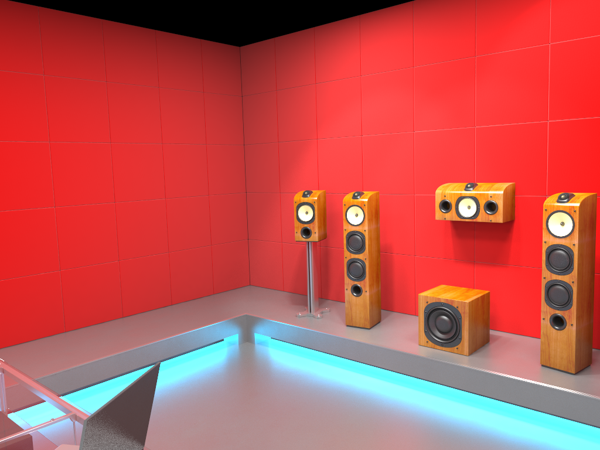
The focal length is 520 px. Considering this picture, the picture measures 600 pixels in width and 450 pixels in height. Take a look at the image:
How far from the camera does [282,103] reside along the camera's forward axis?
5.03 meters

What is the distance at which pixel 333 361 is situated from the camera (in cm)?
400

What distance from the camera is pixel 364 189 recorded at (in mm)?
4494

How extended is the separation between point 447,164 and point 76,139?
291 cm

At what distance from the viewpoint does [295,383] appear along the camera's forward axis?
11.9ft

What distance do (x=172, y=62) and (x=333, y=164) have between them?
175 cm

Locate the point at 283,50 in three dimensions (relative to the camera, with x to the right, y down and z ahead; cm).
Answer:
(-16, -166, 496)

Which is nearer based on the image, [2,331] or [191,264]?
[2,331]

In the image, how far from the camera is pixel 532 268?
3625 mm

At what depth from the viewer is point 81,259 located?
166 inches

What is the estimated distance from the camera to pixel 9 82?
3.75 m

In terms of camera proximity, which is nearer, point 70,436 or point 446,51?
point 70,436

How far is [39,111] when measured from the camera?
3.91 m

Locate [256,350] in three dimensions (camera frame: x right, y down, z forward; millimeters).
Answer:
(-361, 1041, 4302)

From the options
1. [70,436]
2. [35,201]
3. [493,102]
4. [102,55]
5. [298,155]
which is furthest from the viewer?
[298,155]

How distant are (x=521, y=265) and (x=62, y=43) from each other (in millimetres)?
3815

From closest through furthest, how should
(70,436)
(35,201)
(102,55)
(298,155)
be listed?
(70,436)
(35,201)
(102,55)
(298,155)

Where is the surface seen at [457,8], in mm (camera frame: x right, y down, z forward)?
(1148, -1580, 3793)

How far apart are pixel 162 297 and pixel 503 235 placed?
299 centimetres

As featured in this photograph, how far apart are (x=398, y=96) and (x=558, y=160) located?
1.33m

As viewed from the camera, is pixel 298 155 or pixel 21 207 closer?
pixel 21 207

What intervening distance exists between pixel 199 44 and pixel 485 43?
265 centimetres

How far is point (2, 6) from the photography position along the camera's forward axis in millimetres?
3687
